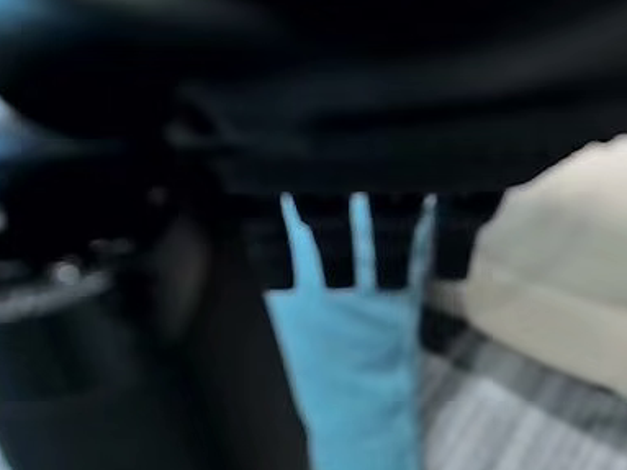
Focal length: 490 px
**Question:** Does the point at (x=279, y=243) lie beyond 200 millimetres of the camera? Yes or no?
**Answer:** No.

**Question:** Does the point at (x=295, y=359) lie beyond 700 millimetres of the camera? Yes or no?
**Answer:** No.

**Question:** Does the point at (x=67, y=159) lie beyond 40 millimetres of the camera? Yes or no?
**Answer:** Yes.

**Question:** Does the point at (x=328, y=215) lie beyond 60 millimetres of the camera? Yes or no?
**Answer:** Yes.

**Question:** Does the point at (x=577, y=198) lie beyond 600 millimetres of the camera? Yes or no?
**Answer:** No.

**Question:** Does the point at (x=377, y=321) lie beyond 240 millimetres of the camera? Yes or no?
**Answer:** Yes.

